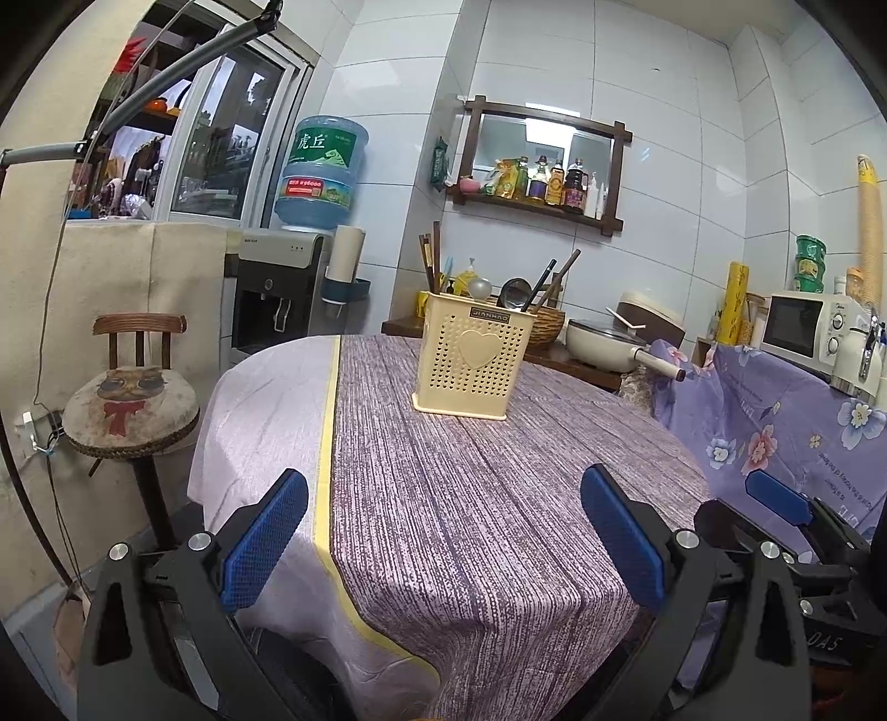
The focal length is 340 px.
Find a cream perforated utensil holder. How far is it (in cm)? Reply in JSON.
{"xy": [472, 344], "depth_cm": 42.8}
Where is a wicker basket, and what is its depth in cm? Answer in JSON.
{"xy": [549, 319], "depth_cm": 104.3}
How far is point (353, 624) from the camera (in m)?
0.187
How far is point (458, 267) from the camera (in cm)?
144.0
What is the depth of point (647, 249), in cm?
122.5
